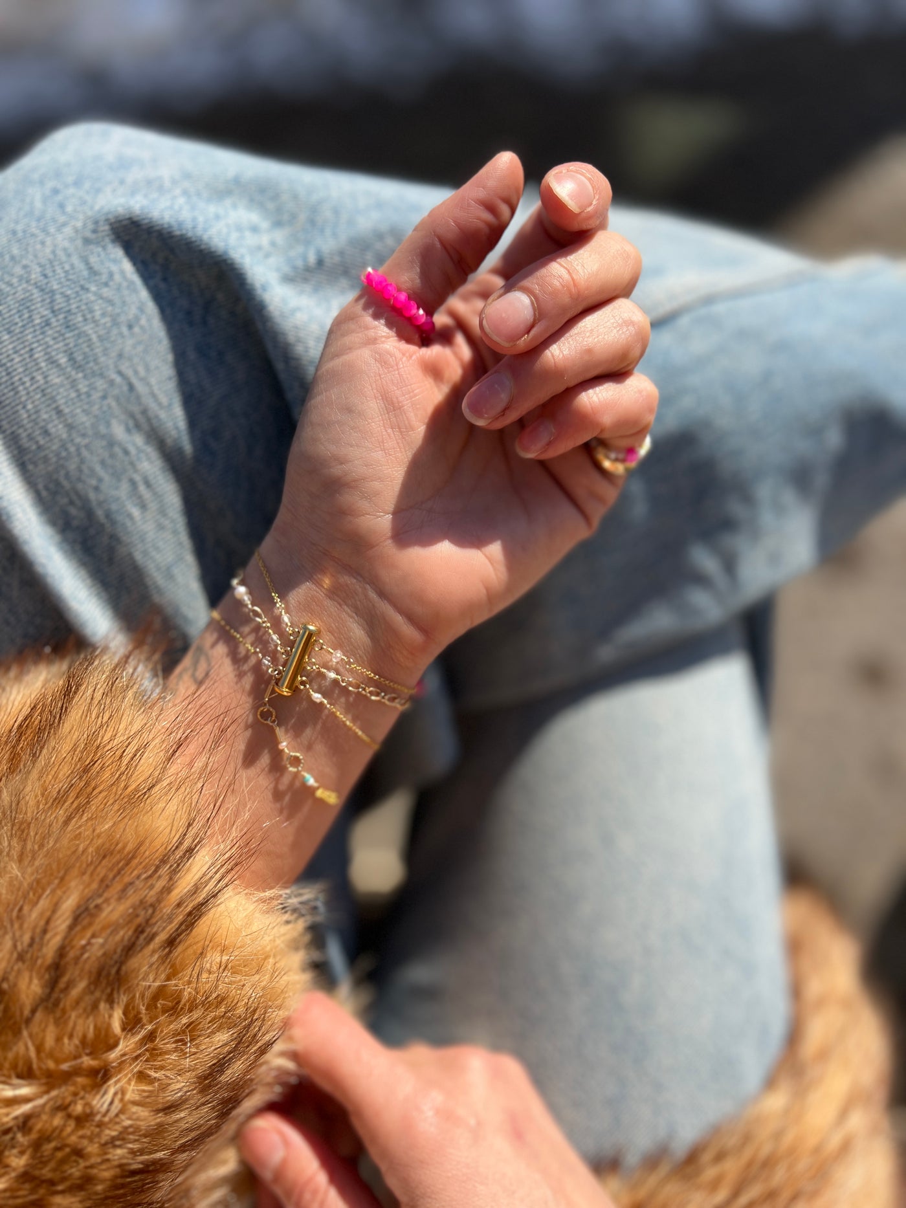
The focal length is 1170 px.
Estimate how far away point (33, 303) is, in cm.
28.3
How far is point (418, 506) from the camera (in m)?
0.299
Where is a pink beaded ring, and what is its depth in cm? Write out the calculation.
Pixel: (398, 301)
Endpoints: (365, 271), (433, 330)
Size in the image = √((433 - 365)² + (330 - 271)²) = 90 px
Physical size ≈ 2.2 cm
Distance = focal length · physical size / size in the image = 1170 · 2.2 / 90 = 28.6 cm
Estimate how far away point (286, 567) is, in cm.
29.9
